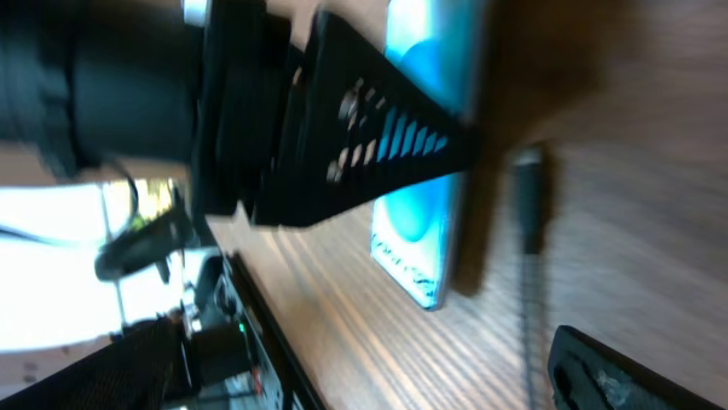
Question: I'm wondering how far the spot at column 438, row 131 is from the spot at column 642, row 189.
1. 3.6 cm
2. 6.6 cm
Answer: 2. 6.6 cm

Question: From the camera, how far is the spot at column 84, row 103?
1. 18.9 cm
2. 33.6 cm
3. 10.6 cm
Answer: 3. 10.6 cm

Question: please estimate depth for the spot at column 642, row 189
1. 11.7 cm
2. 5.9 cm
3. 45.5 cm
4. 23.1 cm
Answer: 1. 11.7 cm

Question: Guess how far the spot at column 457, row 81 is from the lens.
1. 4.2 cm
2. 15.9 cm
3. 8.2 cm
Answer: 2. 15.9 cm

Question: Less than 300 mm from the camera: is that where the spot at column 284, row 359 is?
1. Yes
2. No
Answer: 2. No

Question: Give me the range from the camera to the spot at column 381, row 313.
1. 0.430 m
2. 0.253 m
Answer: 2. 0.253 m

